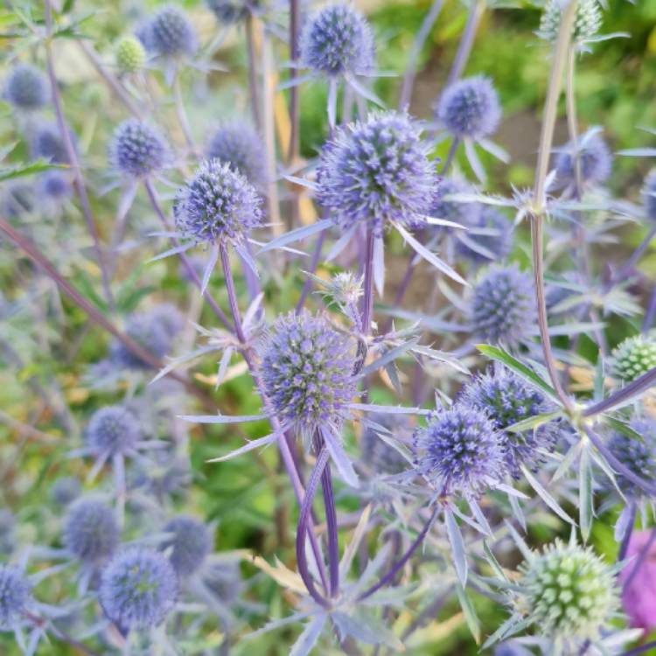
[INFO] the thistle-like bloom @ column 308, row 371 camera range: 17.3 centimetres.
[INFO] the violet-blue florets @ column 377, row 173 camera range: 16.8 centimetres.
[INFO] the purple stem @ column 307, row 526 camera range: 18.5 centimetres.
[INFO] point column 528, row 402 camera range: 18.5 centimetres.
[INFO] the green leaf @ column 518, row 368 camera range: 17.4 centimetres.
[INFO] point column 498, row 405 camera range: 18.5 centimetres.
